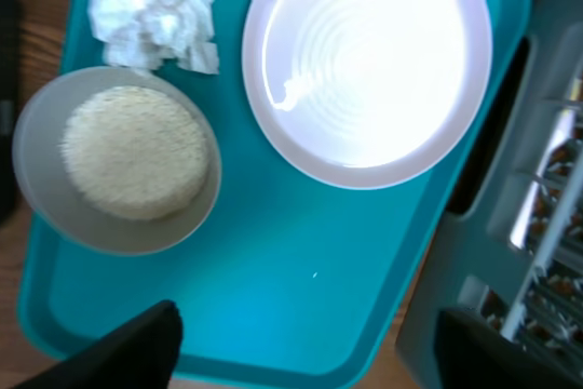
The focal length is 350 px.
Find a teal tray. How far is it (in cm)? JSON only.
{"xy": [287, 292], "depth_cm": 31.6}
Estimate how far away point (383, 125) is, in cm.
28.2
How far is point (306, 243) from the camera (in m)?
0.305
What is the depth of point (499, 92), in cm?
28.4
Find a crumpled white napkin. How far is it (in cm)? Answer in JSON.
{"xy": [158, 34], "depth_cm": 20.7}
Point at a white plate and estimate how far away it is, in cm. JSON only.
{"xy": [367, 80], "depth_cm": 27.0}
